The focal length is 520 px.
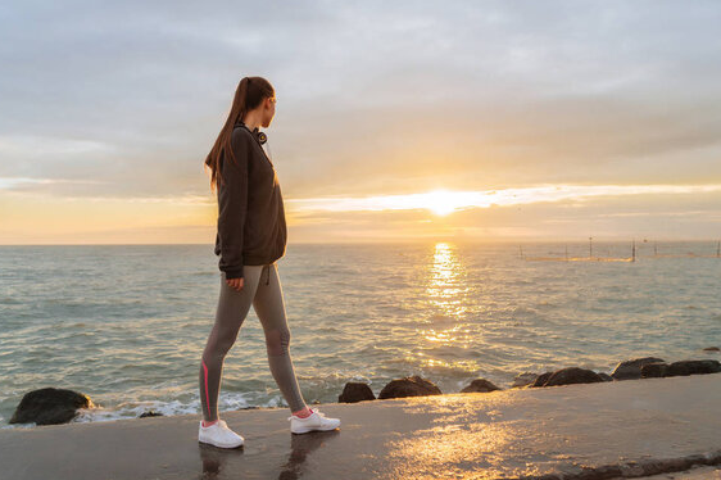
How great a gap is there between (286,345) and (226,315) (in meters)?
0.48

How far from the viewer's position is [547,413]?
371cm

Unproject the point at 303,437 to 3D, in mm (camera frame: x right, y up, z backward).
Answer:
(-374, -1290, -3394)

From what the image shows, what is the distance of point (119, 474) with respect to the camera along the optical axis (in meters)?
2.85

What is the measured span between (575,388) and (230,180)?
131 inches

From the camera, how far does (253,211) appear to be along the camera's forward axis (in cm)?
316

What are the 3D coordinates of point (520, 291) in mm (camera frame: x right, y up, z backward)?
(11168, -3640, -36173)

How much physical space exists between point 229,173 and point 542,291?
116 ft

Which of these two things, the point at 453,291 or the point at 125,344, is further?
the point at 453,291

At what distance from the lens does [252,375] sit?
1196cm

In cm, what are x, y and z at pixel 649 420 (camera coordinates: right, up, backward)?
(200, -125, -356)

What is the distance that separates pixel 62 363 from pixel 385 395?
11.4 m

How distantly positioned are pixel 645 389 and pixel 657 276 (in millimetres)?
53326

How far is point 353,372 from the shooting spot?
1241 centimetres

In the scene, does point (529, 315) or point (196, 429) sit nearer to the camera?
point (196, 429)

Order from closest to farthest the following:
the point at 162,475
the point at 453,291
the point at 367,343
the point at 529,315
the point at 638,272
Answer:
the point at 162,475 < the point at 367,343 < the point at 529,315 < the point at 453,291 < the point at 638,272

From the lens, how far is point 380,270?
70372 millimetres

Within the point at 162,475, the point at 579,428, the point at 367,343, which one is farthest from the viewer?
the point at 367,343

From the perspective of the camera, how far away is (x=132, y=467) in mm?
2925

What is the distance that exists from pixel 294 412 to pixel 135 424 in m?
1.16

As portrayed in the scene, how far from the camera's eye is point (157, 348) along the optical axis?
16140 millimetres

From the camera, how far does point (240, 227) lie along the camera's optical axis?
306cm

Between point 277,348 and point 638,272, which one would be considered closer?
point 277,348
